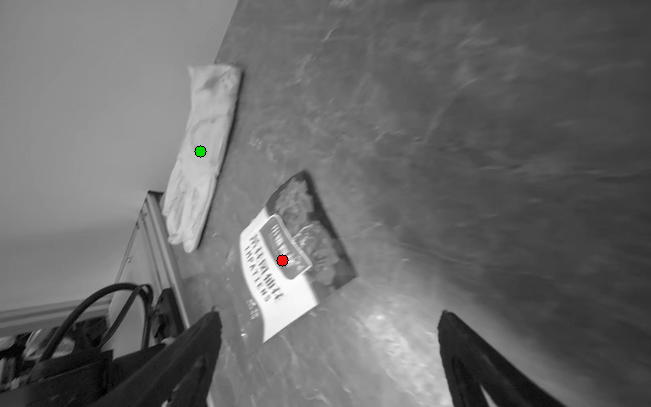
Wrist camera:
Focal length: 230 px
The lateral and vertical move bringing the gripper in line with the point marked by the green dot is 0.177 metres to the left and 0.001 metres up.
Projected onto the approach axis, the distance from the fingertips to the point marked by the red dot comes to 0.100 metres.
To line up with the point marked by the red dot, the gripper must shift left.
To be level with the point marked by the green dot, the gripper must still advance 0.244 metres.
